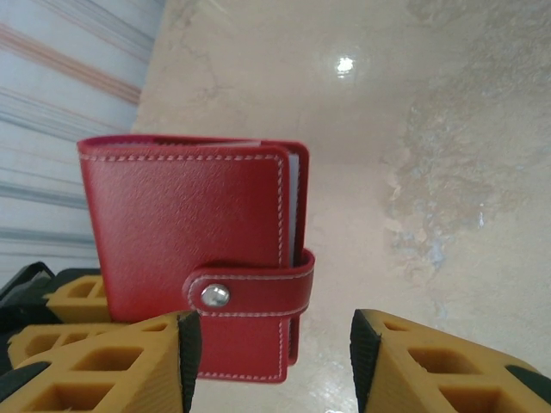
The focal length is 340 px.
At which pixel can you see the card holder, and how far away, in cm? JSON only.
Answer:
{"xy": [194, 249], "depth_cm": 11.7}

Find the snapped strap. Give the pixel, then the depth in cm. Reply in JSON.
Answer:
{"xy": [250, 288], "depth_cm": 12.2}

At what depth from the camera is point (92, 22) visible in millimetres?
583

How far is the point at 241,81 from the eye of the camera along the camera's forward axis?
0.455 metres

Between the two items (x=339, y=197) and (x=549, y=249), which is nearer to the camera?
(x=549, y=249)

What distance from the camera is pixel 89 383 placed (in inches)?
2.32

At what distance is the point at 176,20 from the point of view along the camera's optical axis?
22.91 inches

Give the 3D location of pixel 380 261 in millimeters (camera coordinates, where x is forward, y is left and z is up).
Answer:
(303, -96, -52)

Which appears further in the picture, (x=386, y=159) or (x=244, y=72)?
(x=244, y=72)

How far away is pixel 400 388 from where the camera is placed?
6.1cm

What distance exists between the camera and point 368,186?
322mm

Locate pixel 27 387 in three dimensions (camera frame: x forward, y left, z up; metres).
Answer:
(0.057, 0.042, -0.031)

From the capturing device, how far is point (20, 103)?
0.532m

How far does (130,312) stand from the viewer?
13.3cm

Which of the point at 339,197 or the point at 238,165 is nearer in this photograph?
the point at 238,165

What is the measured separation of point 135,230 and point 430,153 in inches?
10.26

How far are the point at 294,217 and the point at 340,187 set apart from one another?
230 millimetres
